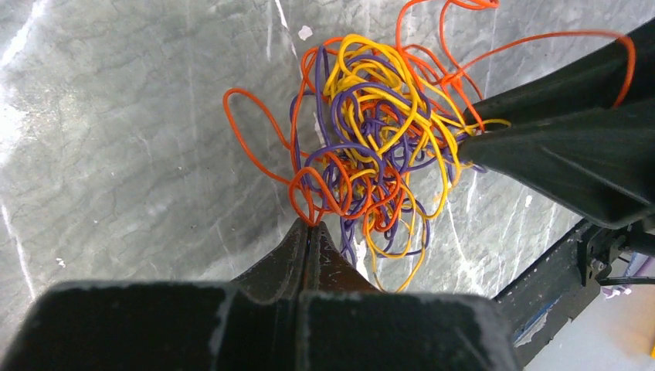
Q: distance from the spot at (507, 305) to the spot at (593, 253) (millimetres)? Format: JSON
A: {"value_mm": 137}
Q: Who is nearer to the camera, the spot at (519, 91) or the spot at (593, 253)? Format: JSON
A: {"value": "spot at (519, 91)"}
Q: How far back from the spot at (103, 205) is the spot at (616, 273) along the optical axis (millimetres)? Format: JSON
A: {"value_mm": 272}
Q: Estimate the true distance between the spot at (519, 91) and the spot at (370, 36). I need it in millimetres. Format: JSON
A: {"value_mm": 80}
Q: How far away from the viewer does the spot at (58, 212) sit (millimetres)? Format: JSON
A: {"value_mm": 126}
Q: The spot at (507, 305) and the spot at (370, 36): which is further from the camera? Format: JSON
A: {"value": "spot at (507, 305)"}
